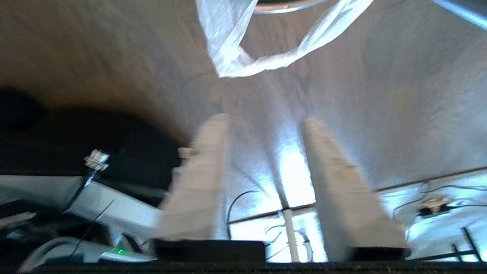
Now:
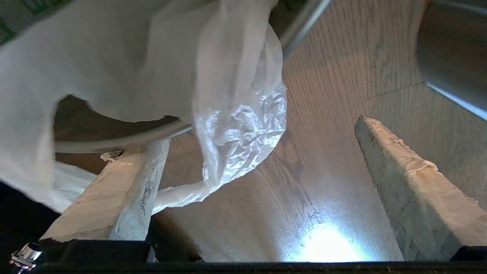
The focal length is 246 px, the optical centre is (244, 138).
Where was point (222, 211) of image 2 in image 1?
[237, 124]
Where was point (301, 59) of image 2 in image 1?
out of view
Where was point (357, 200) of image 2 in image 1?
[353, 107]
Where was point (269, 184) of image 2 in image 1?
[281, 96]
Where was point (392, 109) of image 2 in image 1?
[395, 20]
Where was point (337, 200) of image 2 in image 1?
[336, 108]
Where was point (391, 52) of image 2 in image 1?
out of view
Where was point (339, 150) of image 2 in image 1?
[345, 61]
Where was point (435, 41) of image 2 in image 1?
out of view
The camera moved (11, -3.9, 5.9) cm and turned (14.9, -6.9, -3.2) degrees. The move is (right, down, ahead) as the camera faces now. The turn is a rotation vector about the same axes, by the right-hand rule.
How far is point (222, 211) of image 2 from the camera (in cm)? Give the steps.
Same point in image 1: (237, 124)
Lens distortion: small
Corrected for the turn = (237, 124) rotated by (-14.9, 6.9, 3.2) degrees = (266, 189)
Disparity in x = 266 - 222 = 44 px
Pixels from centre = 266 - 244 = 22 px
Depth = (focal length · move right - pixels from centre · move ahead) / disparity = (246 · 11 - 22 · 5.9) / 44 = (2706 - 129.8) / 44 = 2576.2 / 44 = 58.5 cm
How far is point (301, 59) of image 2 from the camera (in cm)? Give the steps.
Same point in image 1: out of view, so can't triangulate
Depth by eye ≈ 38.1 cm
